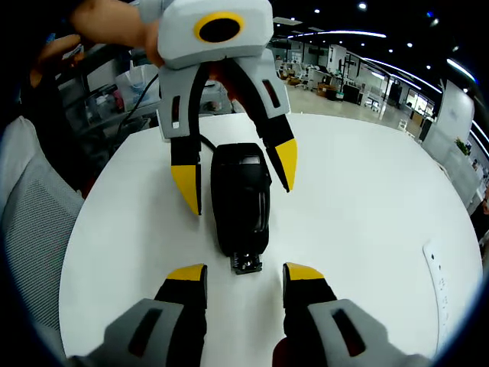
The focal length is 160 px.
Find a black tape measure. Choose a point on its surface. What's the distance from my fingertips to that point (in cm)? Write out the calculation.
Where the fingertips would meet: pixel (252, 262), depth ≈ 12.5 cm
Black tape measure: pixel (241, 195), depth ≈ 11.3 cm
Forward = object depth - fingertip depth = 11.3 - 12.5 = -1.2 cm
Right of the fingertips ≈ -0.9 cm
Down from the fingertips ≈ -5.7 cm
Distance = sqrt(forward^2 + right^2 + down^2) = sqrt((-1.2)^2 + (-0.9)^2 + (-5.7)^2) = 5.9 cm
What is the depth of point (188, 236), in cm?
16.4
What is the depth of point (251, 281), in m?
0.13
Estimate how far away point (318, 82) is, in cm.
369.2
